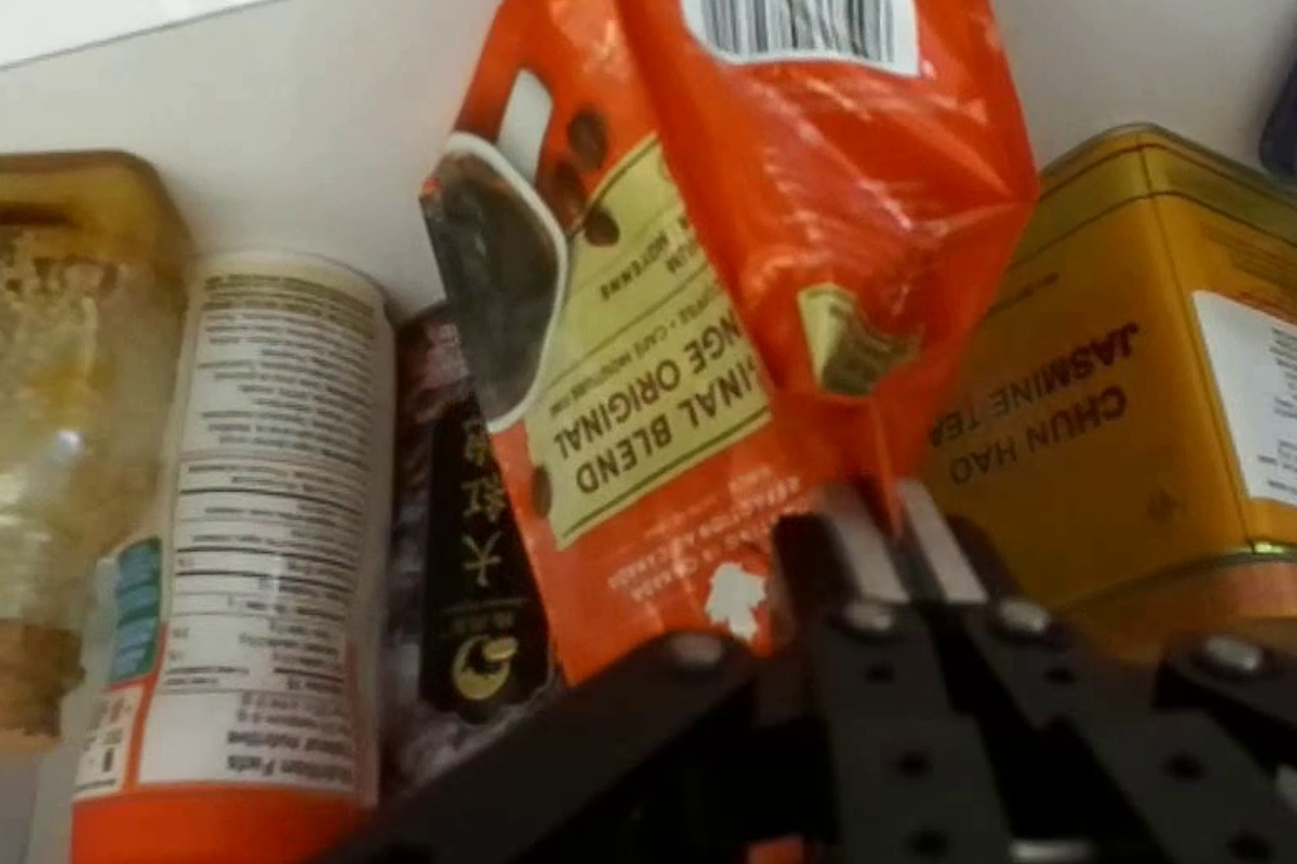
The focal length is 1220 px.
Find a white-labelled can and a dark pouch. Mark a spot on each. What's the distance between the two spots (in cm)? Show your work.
White-labelled can: pixel (241, 534), depth ~ 25.6 cm
Dark pouch: pixel (469, 549), depth ~ 28.0 cm
Difference across the image ~ 4.5 cm
Depth difference = 28.0 - 25.6 = 2.4 cm
Straight-line distance = sqrt(difference across the image**2 + depth difference**2) = sqrt(4.5**2 + 2.4**2) = 5.1 cm
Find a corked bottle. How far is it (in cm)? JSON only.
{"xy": [37, 434], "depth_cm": 23.2}
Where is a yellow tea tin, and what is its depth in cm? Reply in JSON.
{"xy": [1155, 397], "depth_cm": 24.5}
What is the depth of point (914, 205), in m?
0.167
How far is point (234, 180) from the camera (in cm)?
26.3
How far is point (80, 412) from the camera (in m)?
0.236
